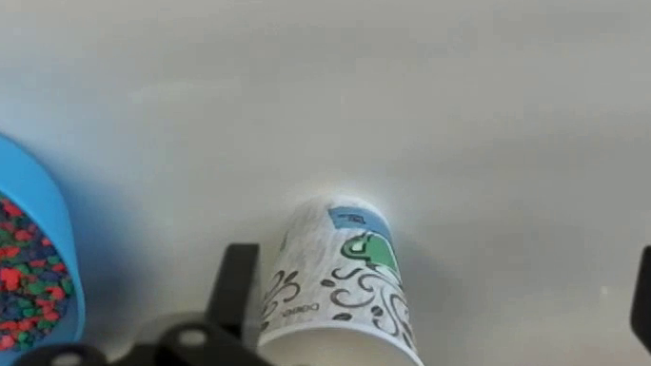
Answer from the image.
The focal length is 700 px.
### Compute the depth of the point at 529,142 in camera coordinates. Give it in centimeters.
35.9

### How far back from the lens is the point at 335,59? Give it in centimeters.
34.0

### Does the gap between the lens and the coffee cup at 342,293 exceed 20 cm?
Yes.

### the depth at the point at 359,63? Give it in centimeters.
34.0

